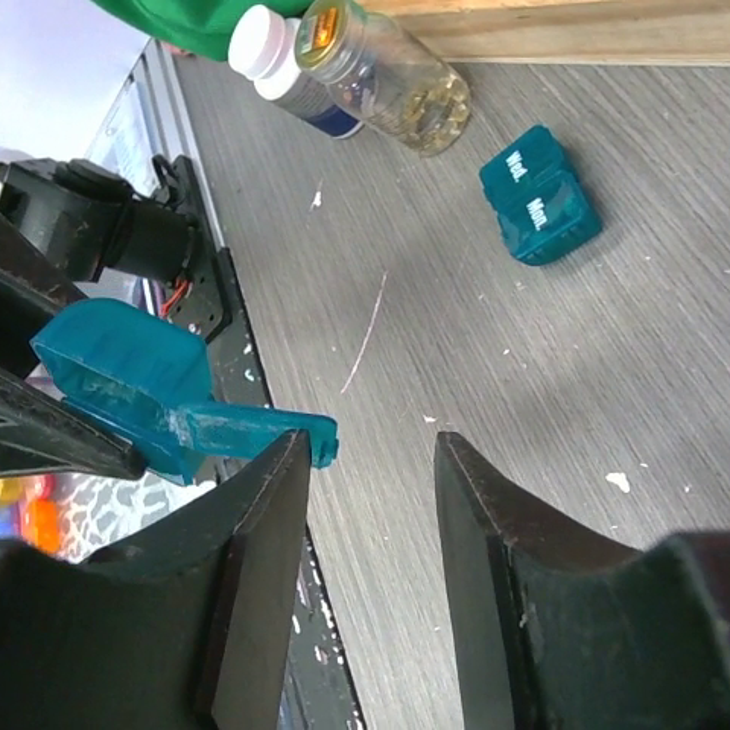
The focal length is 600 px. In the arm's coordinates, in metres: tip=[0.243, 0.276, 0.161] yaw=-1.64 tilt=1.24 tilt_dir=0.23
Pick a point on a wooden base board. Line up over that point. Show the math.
Wooden base board: pixel (511, 31)
Spot straight below the gripper: (596, 479)
Offset right in the picture ≈ -0.006 m
Offset up in the picture ≈ 0.213 m
Picture right, in the arm's axes = (cos(yaw), sin(yaw)) = (cos(-1.64), sin(-1.64)) = (-0.069, -0.998)
Picture up, in the arm's axes = (-sin(yaw), cos(yaw)) = (0.998, -0.069)
Move = offset right × picture right + offset up × picture up = -0.006 × (-0.069, -0.998) + 0.213 × (0.998, -0.069) = (0.213, -0.009) m
Goal = tip + move = (0.243, 0.276) + (0.213, -0.009) = (0.456, 0.267) m
Distance to move = √(0.213² + (-0.009)²) = 0.213 m
Already lined up (within 0.02 m)? 0.213 ≥ 0.02, so no
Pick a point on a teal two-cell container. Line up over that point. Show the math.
Teal two-cell container: pixel (548, 219)
Spot straight below the gripper: (596, 479)
Offset right in the picture ≈ -0.001 m
Offset up in the picture ≈ 0.114 m
Picture right, in the arm's axes = (cos(yaw), sin(yaw)) = (cos(-1.64), sin(-1.64)) = (-0.069, -0.998)
Picture up, in the arm's axes = (-sin(yaw), cos(yaw)) = (0.998, -0.069)
Move = offset right × picture right + offset up × picture up = -0.001 × (-0.069, -0.998) + 0.114 × (0.998, -0.069) = (0.114, -0.007) m
Goal = tip + move = (0.243, 0.276) + (0.114, -0.007) = (0.357, 0.269) m
Distance to move = √(0.114² + (-0.007)²) = 0.114 m
Already lined up (within 0.02 m)? 0.114 ≥ 0.02, so no
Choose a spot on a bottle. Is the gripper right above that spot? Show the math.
Bottle: pixel (379, 72)
Spot straight below the gripper: (596, 479)
Offset right in the picture ≈ -0.063 m
Offset up in the picture ≈ 0.200 m
Picture right, in the arm's axes = (cos(yaw), sin(yaw)) = (cos(-1.64), sin(-1.64)) = (-0.069, -0.998)
Picture up, in the arm's axes = (-sin(yaw), cos(yaw)) = (0.998, -0.069)
Move = offset right × picture right + offset up × picture up = -0.063 × (-0.069, -0.998) + 0.200 × (0.998, -0.069) = (0.204, 0.049) m
Goal = tip + move = (0.243, 0.276) + (0.204, 0.049) = (0.447, 0.325) m
Distance to move = √(0.204² + 0.049²) = 0.210 m
Lined up (within 0.02 m)? 0.210 ≥ 0.02, so no
